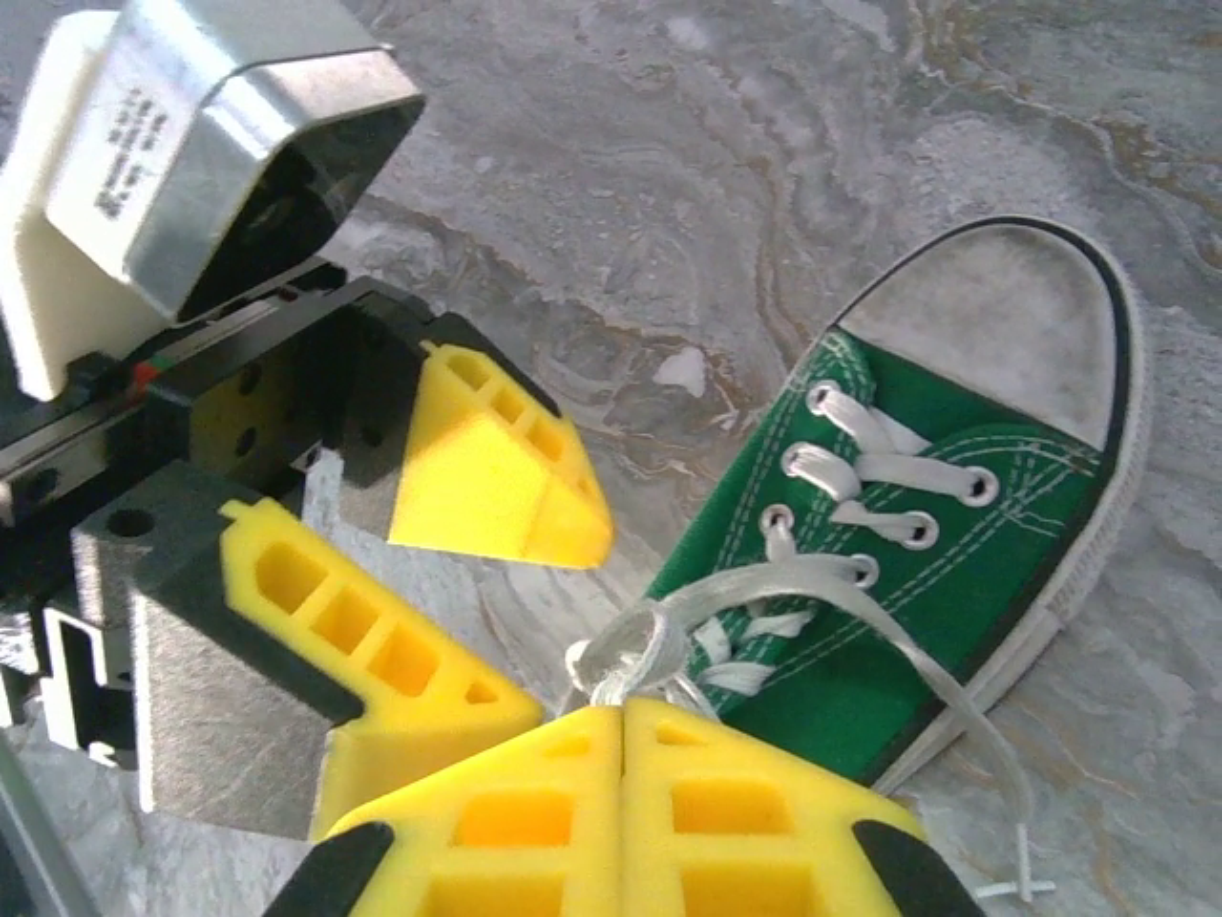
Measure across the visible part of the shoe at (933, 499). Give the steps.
Real size ~ 8.7 cm
Edge pixels: (779, 396), (1082, 599)
Apparent size = sqrt((1082 - 779)**2 + (599 - 396)**2) = 365 px
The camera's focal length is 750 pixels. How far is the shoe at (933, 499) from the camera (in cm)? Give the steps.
Depth = focal length * real size / apparent size = 750 * 8.7 / 365 = 17.9 cm
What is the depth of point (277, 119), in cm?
9.6
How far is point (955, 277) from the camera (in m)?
0.19
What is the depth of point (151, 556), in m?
0.11
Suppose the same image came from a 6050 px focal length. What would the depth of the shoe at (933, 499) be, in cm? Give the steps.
Depth = focal length * real size / apparent size = 6050 * 8.7 / 365 = 144.2 cm
